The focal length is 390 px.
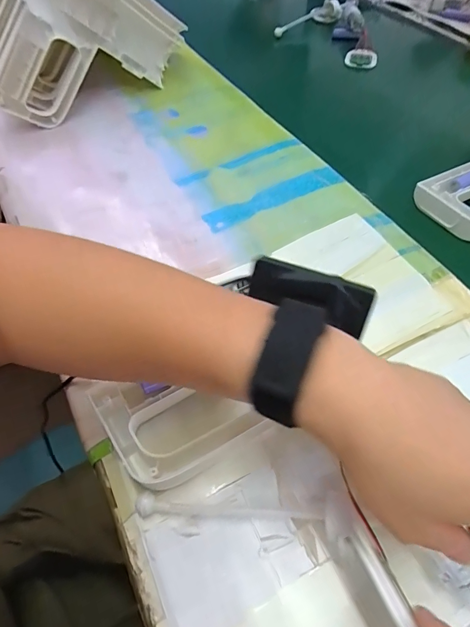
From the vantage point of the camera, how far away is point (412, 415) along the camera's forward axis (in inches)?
6.40

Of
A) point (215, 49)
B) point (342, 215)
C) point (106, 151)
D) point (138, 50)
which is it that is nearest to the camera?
point (342, 215)

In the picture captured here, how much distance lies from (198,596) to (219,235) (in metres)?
0.304

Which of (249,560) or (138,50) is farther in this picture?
(138,50)

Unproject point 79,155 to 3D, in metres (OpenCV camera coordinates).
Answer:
(-0.193, -0.196, 0.486)

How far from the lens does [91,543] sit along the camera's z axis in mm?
382

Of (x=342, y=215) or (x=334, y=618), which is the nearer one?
(x=334, y=618)

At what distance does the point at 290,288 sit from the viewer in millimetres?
200

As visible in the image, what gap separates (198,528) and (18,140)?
0.497 m

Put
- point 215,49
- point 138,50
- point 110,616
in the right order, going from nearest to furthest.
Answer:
point 110,616, point 138,50, point 215,49

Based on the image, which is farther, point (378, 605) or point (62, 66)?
point (62, 66)

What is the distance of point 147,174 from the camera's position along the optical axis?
1.508 feet

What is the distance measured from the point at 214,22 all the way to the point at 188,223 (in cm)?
118.9

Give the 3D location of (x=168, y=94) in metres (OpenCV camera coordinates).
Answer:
(-0.096, -0.316, 0.565)

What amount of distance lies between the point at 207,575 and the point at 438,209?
39.7 cm

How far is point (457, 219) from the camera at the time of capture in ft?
1.321

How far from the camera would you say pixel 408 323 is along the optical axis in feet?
1.095

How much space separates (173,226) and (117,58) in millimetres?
280

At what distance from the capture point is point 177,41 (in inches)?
21.95

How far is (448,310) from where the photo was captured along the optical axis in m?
0.338

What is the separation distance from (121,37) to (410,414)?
0.577 m

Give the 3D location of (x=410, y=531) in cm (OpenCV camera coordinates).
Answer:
(7.4, 9.2, 16.5)

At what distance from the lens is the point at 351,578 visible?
0.775 ft
